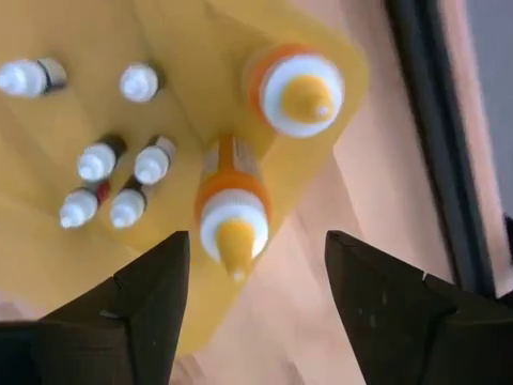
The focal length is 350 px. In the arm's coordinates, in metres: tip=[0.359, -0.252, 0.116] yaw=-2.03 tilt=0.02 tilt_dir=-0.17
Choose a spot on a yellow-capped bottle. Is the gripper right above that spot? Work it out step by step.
Yellow-capped bottle: at (232, 215)
Where the gripper would land: (259, 212)
Gap right in the image ≈ -0.010 m
Gap up in the image ≈ 0.000 m
Image right, in the arm's axes = (cos(yaw), sin(yaw)) = (cos(-2.03), sin(-2.03)) = (-0.443, -0.896)
Image up, in the arm's axes = (-sin(yaw), cos(yaw)) = (0.896, -0.443)
Move = gap right × image right + gap up × image up = -0.010 × (-0.443, -0.896) + 0.000 × (0.896, -0.443) = (0.004, 0.009) m
New position = tip + move = (0.359, -0.252) + (0.004, 0.009) = (0.363, -0.243) m
Distance to move = √(0.004² + 0.009²) = 0.010 m
Lined up (within 0.02 m)? 0.010 < 0.02, so yes
